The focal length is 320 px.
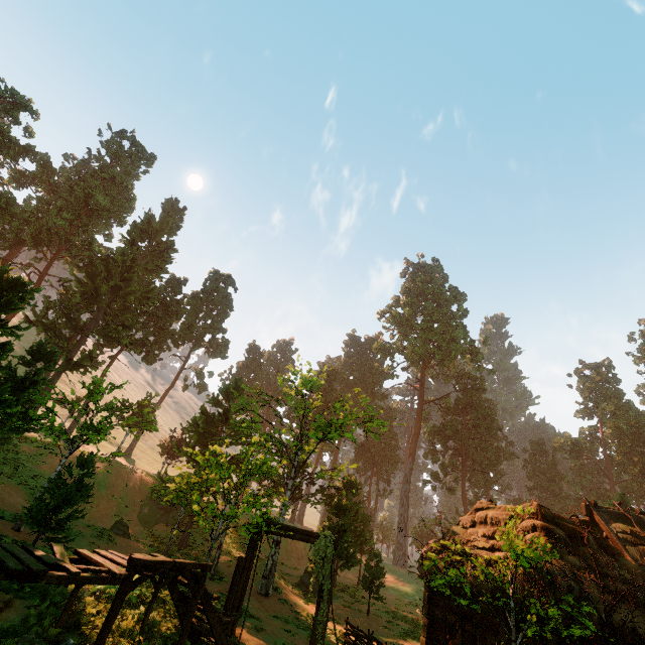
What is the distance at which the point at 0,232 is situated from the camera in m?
31.0

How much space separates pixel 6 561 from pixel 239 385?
26.0m

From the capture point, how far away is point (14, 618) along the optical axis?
7234 millimetres

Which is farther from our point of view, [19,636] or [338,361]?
[338,361]

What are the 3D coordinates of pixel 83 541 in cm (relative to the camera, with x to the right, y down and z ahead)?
(-1322, 1211, 1781)

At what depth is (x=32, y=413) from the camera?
17031mm

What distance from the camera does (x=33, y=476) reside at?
23562 mm

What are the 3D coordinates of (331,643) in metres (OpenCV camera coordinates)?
(0.38, 14.19, 14.26)

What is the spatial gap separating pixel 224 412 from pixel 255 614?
17030 millimetres

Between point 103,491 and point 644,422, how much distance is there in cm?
6917

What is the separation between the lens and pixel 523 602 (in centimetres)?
1012

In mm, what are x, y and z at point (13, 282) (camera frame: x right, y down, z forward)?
(-12639, -1629, 13195)

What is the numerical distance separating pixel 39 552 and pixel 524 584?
1322 cm

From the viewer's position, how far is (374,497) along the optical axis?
73.8 meters

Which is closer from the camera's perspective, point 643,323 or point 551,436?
point 643,323

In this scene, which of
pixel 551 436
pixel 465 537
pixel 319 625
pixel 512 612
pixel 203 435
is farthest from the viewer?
pixel 551 436

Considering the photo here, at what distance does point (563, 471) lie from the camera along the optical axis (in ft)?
206

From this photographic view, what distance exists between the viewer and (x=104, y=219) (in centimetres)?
3941

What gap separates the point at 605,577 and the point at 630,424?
52.7 metres

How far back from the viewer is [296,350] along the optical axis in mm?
65750

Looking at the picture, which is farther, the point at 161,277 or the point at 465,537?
the point at 161,277

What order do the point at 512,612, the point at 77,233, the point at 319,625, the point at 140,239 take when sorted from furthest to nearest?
the point at 140,239, the point at 77,233, the point at 319,625, the point at 512,612

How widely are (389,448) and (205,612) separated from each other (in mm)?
55421
